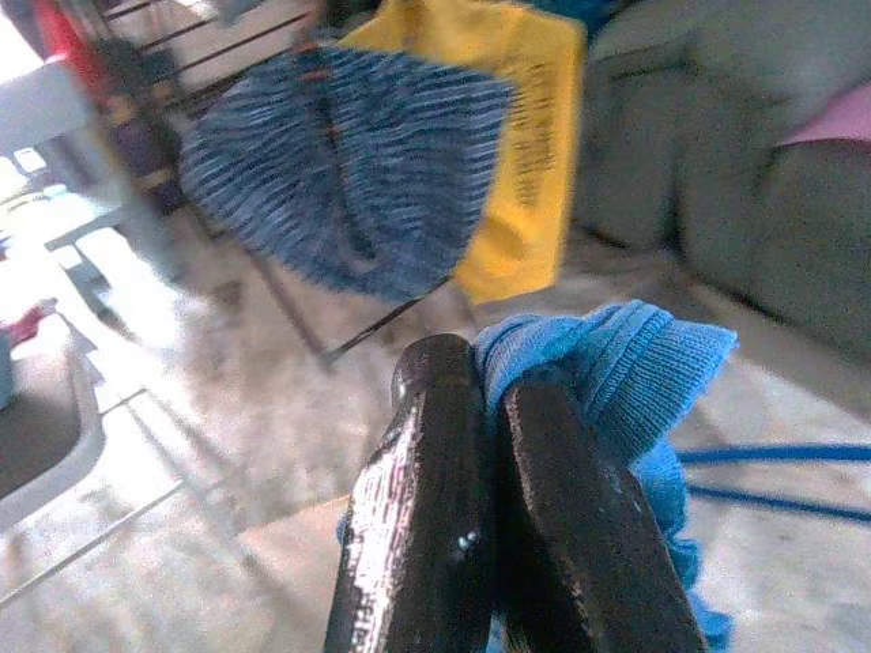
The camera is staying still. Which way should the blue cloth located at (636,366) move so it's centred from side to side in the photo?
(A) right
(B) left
(B)

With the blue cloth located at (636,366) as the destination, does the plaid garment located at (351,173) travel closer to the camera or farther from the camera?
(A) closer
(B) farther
(A)

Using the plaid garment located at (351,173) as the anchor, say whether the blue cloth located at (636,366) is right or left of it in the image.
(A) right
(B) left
(A)

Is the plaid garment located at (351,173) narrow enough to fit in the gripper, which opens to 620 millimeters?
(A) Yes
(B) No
(A)

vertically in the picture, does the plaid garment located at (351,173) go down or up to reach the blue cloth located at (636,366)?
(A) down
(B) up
(A)

